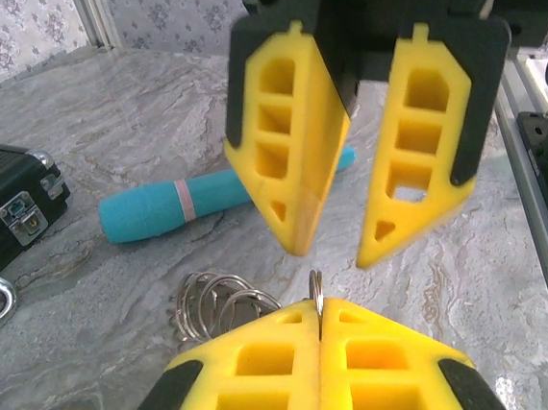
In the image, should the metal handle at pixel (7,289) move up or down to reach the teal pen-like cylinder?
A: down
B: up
B

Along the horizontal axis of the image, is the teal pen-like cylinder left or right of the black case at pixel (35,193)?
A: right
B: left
A

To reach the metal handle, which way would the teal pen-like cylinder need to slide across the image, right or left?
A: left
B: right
A

